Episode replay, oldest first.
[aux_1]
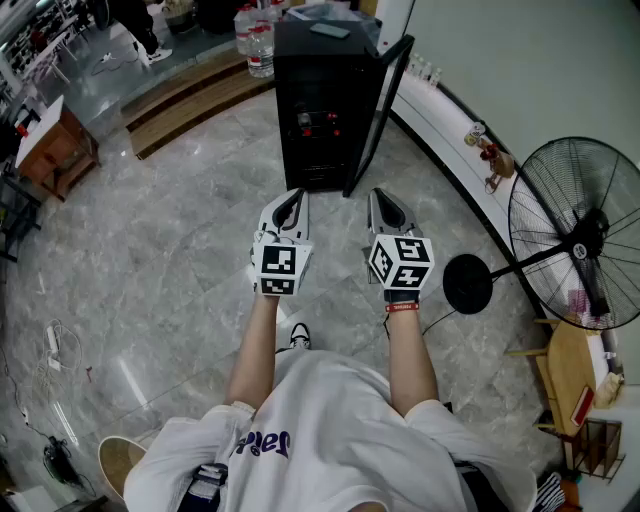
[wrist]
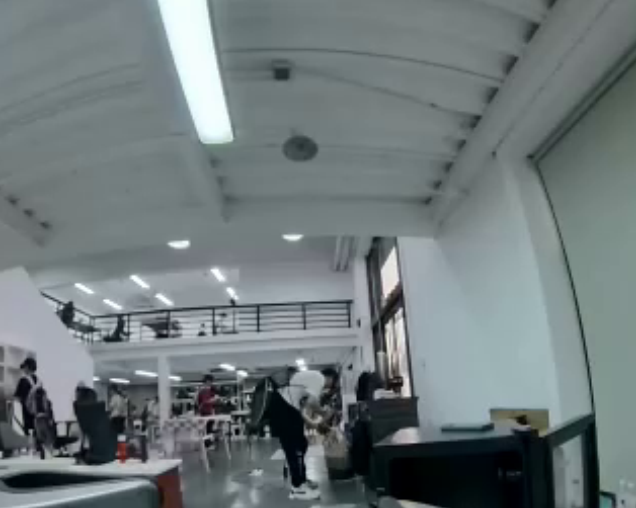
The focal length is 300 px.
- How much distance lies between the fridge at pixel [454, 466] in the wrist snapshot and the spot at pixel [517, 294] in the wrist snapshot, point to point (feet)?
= 4.8
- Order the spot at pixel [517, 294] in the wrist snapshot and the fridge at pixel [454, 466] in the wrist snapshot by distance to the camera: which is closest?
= fridge at pixel [454, 466] in the wrist snapshot
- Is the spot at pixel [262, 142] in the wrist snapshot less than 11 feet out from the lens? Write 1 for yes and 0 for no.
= 1
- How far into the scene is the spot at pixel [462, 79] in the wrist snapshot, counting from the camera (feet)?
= 6.1
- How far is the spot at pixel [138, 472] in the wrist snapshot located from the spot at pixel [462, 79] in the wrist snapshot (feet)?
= 11.4
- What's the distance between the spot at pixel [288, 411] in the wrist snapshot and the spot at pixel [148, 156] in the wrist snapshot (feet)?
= 8.3
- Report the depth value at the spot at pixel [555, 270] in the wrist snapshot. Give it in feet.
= 4.9
